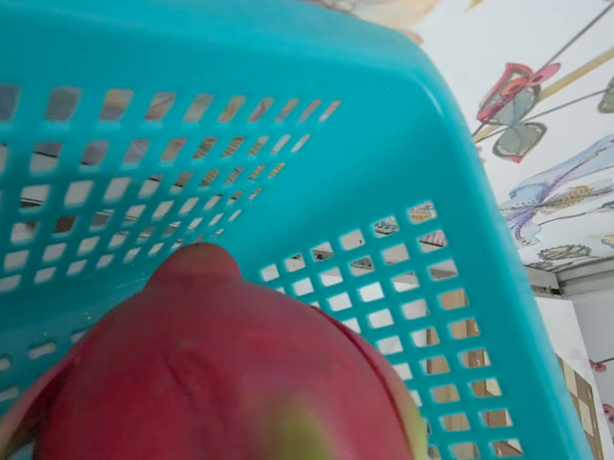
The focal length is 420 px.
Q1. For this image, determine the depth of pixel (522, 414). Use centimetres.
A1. 15.9 centimetres

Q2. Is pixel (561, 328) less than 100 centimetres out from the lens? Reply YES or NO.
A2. YES

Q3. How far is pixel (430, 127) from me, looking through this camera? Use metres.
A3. 0.161 metres

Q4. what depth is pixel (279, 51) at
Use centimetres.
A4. 9.8 centimetres

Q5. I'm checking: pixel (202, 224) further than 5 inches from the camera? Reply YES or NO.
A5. YES

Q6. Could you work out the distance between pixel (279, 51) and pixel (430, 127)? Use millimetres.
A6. 79 millimetres

